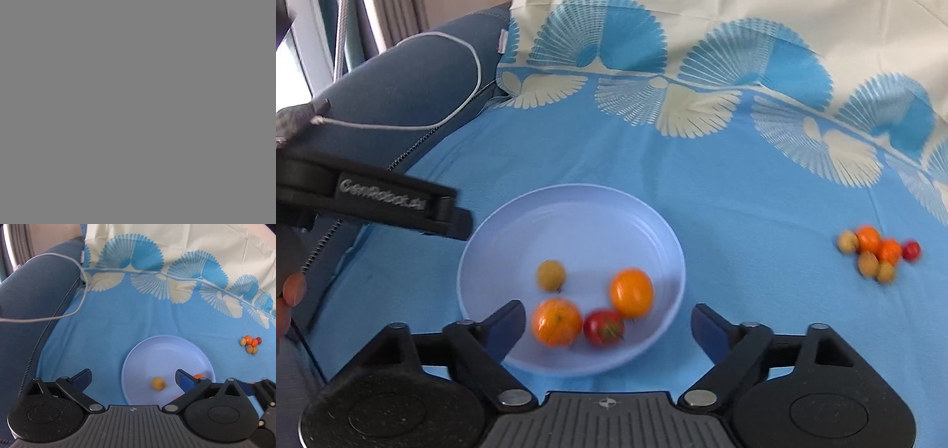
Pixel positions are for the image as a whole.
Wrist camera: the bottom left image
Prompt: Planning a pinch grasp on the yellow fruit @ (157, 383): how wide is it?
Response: 2.5cm

